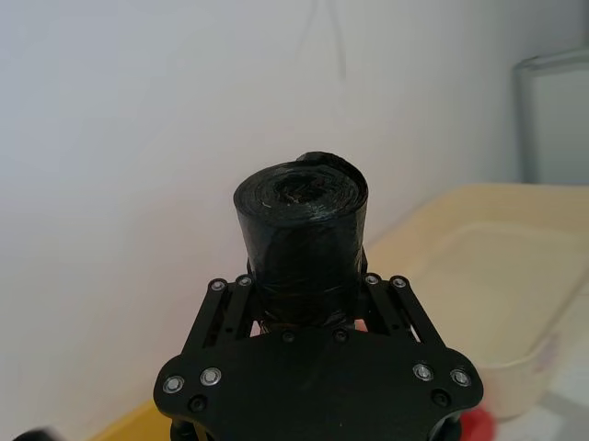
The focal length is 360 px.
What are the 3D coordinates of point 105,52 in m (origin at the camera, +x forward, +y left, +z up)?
(0.343, 0.180, 0.162)

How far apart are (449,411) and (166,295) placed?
1.198 ft

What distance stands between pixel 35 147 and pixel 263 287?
0.299 meters

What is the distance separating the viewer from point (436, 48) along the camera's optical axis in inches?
25.11

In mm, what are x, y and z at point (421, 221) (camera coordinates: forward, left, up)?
(636, -224, 0)

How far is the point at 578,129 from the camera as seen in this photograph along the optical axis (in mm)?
698

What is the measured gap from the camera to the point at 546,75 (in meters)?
0.706

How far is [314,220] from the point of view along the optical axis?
0.119 m

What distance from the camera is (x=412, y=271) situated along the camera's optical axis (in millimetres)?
610

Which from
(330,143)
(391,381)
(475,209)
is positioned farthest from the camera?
(475,209)

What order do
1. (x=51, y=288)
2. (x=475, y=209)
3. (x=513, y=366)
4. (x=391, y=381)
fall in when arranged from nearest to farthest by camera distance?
(x=391, y=381)
(x=513, y=366)
(x=51, y=288)
(x=475, y=209)

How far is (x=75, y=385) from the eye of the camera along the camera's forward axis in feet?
1.176

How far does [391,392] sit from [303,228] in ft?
0.179

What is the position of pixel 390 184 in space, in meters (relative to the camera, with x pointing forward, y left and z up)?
(0.624, -0.167, 0.065)

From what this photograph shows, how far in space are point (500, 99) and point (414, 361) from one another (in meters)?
0.857

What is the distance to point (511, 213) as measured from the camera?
0.623 metres

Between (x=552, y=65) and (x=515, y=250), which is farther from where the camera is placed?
(x=552, y=65)

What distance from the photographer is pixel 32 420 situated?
1.112 feet

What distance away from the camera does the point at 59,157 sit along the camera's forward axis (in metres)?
0.335

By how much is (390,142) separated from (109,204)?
0.444 m

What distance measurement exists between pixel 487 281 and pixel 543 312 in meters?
0.091

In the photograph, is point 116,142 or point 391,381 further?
point 116,142

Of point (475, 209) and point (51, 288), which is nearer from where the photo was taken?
point (51, 288)
